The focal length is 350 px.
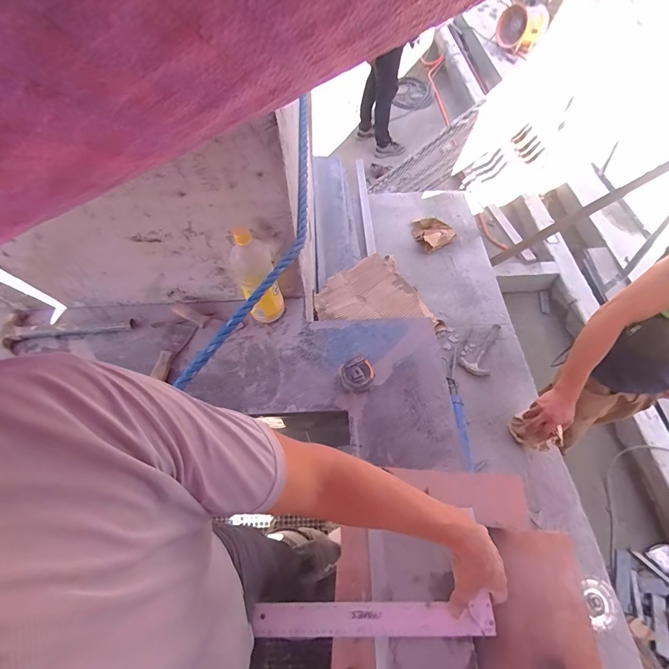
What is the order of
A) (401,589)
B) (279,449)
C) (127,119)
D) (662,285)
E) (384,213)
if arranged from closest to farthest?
(127,119) < (279,449) < (401,589) < (662,285) < (384,213)

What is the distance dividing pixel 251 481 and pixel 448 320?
1.220m

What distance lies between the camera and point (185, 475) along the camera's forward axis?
0.805 feet

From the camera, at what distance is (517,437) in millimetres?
1133

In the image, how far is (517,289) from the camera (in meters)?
2.360

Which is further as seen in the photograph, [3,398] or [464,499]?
[464,499]

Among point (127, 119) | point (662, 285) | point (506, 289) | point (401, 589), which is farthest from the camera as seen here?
point (506, 289)

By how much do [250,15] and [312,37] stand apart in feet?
0.152

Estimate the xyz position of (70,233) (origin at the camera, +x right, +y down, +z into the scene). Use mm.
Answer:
(-533, -204, 710)

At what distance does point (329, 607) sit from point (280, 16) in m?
0.677

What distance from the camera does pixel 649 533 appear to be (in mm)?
1686

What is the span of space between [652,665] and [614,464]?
0.795 m

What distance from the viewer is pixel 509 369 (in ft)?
4.212

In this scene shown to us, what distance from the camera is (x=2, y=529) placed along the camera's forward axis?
0.155 metres

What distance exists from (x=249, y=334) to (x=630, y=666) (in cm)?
124.9

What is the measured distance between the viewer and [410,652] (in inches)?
20.04

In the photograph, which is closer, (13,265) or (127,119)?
(127,119)

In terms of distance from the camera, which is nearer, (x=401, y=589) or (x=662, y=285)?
(x=401, y=589)

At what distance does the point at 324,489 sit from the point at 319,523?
1.518 meters

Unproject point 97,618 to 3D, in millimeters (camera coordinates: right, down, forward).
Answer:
(-118, 141, 174)

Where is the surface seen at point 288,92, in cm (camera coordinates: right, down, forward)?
(-2.8, -15.0, 21.8)

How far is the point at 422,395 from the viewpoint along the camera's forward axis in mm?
750

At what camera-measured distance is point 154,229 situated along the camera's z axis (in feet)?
2.317
